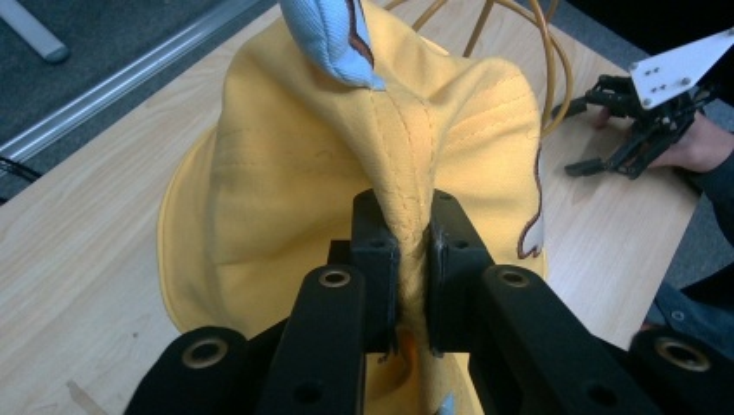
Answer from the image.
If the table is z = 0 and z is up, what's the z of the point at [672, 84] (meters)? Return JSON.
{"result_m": 0.135}
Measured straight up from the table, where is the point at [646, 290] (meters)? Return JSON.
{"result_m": 0.000}
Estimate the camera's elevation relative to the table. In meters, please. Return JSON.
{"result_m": 0.392}
